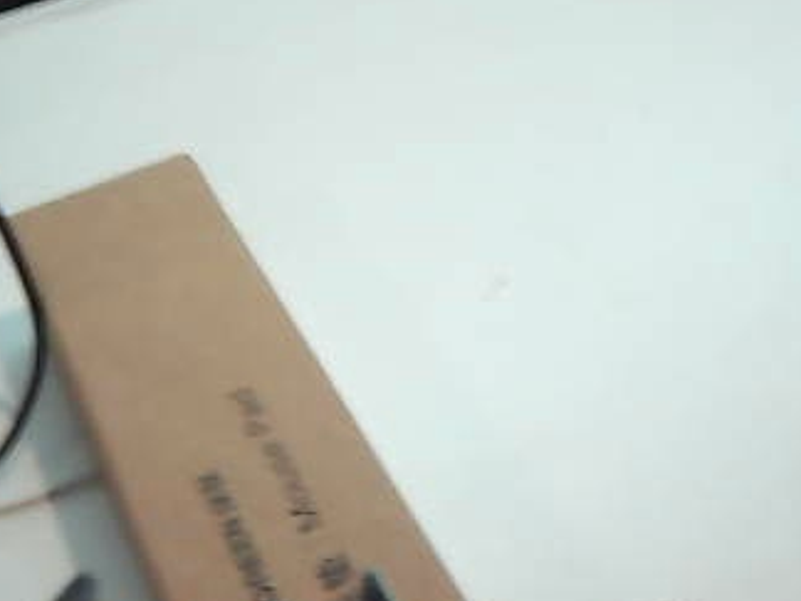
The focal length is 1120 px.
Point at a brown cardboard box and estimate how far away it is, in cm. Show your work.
Pixel: (258, 498)
Edges: (124, 512), (345, 408)
Apparent size = sqrt((345 - 124)**2 + (512 - 408)**2) = 244 px
True size ~ 6.6 cm
Distance from the camera = focal length * true size / apparent size = 1120 * 6.6 / 244 = 30.3 cm
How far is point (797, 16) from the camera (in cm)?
56.2
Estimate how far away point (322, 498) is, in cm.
29.6
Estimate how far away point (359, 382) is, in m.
0.406
